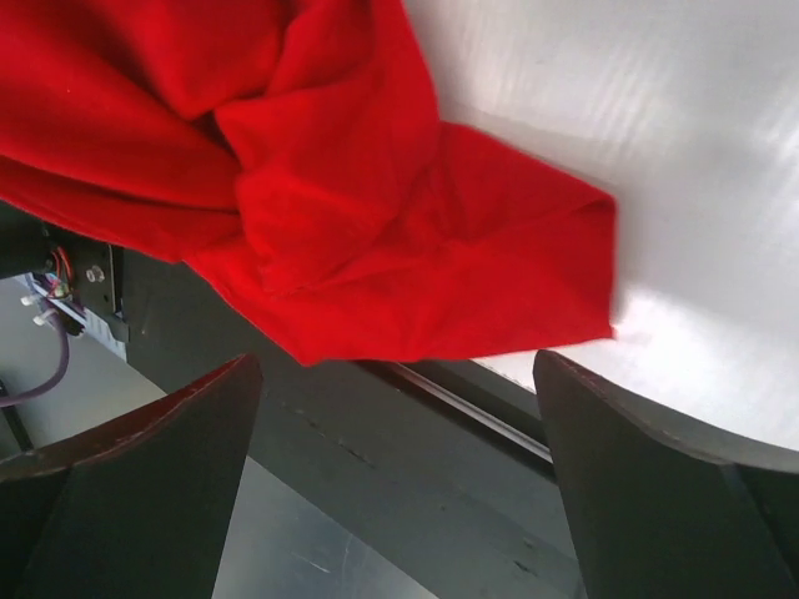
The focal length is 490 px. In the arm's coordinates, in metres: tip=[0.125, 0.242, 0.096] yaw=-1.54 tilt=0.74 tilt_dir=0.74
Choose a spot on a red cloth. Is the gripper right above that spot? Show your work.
Red cloth: at (259, 142)
Spot straight below the gripper: (488, 294)
Gap right in the image ≈ -0.068 m
Gap up in the image ≈ 0.063 m
Image right, in the arm's axes = (cos(yaw), sin(yaw)) = (cos(-1.54), sin(-1.54)) = (0.031, -1.000)
Image up, in the arm's axes = (-sin(yaw), cos(yaw)) = (1.000, 0.031)
Move = gap right * image right + gap up * image up = -0.068 * (0.031, -1.000) + 0.063 * (1.000, 0.031) = (0.061, 0.070) m
New position = tip + move = (0.125, 0.242) + (0.061, 0.070) = (0.186, 0.312) m
Distance to move = sqrt(0.061^2 + 0.070^2) = 0.093 m
Lined up (within 0.02 m)? 0.093 >= 0.02, so no
